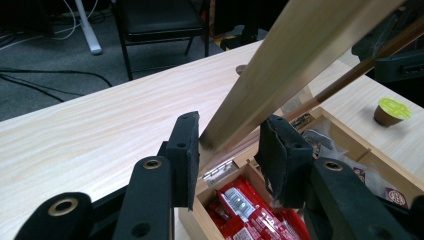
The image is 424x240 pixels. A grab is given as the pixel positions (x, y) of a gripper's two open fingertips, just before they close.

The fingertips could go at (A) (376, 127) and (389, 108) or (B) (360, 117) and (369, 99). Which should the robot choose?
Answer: A

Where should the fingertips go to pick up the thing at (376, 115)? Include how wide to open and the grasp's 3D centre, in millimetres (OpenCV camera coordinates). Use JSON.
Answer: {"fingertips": [[365, 106], [404, 130]], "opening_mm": 73, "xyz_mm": [318, -4, 398]}

